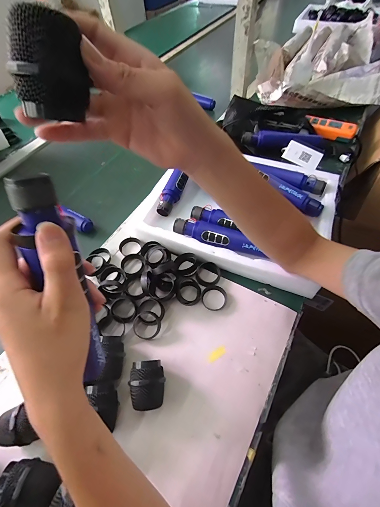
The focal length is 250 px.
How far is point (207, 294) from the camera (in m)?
0.43
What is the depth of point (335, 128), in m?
0.65
